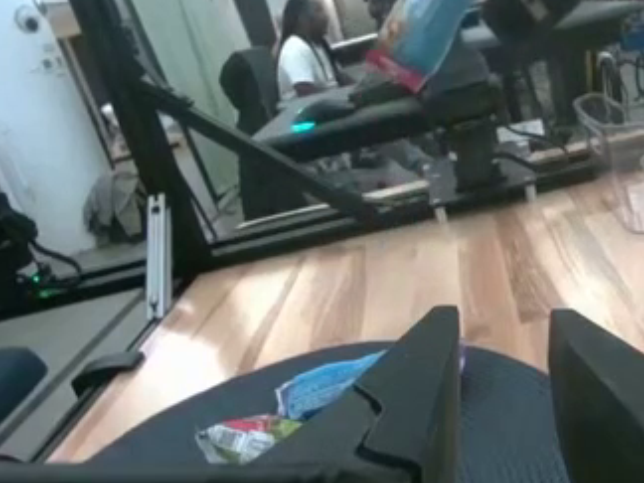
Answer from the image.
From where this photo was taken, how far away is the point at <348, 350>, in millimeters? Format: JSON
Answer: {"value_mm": 521}
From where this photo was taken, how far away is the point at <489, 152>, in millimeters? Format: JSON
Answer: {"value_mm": 731}
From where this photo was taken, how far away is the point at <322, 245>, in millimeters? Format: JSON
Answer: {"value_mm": 800}
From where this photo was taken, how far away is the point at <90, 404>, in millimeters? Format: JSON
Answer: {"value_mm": 593}
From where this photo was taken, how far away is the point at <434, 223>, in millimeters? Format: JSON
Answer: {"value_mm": 743}
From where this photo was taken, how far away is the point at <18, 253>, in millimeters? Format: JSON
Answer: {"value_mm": 903}
